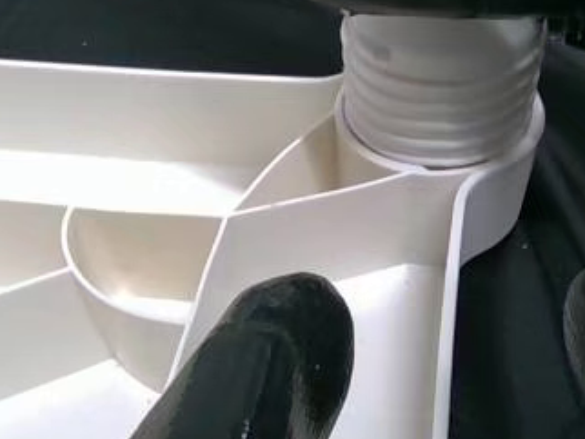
Which sits closer to the camera, point <80, 49> or point <188, 204>, in this frame? Tell me briefly. Answer: Point <188, 204> is closest.
What's the additional depth of point <8, 136> compared with point <33, 410>? (Unit: centimetres) Tell me briefly. Answer: About 5.8 cm further away.
Estimate how far from the lens point <440, 438> is. (Unit: centimetres) Tell me briefly. Answer: It's 14.0 cm away.
If you stretched a string from point <80, 49> straight to point <440, 438>, how long would it be? (Unit: centimetres) Tell me briefly. Answer: It comes to 23.7 cm.
Depth of point <467, 162> from the viewer? (Unit: centimetres) Tell me briefly. Answer: I'd say 18.5 cm.
